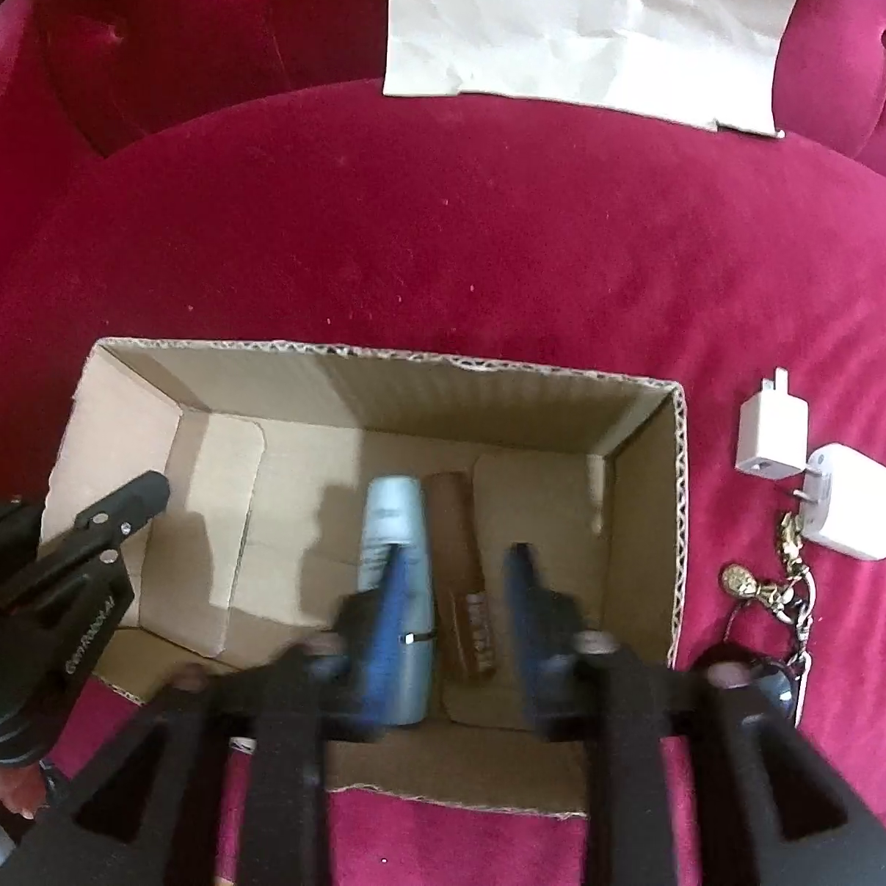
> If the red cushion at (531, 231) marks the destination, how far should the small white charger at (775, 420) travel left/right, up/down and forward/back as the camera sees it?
3.7 inches left / 3.8 inches up / 2.2 inches forward.
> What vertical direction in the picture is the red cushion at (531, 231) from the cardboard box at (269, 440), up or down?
Up.
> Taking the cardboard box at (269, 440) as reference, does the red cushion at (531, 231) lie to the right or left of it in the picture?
Right.
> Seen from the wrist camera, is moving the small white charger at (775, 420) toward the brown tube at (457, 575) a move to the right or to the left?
Left.
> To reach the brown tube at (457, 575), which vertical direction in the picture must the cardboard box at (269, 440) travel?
Down.
